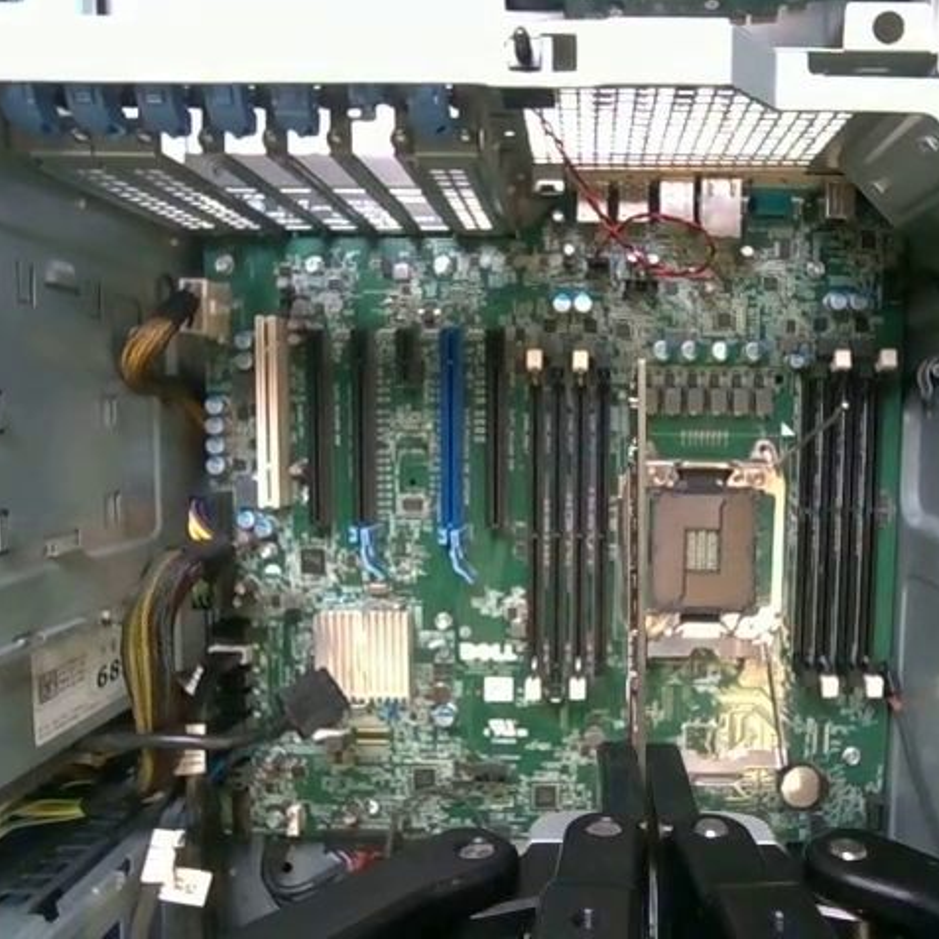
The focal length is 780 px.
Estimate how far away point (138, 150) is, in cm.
24.6
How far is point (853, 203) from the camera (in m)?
0.327
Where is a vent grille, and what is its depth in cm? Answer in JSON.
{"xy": [611, 126], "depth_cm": 27.5}
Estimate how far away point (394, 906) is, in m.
0.082
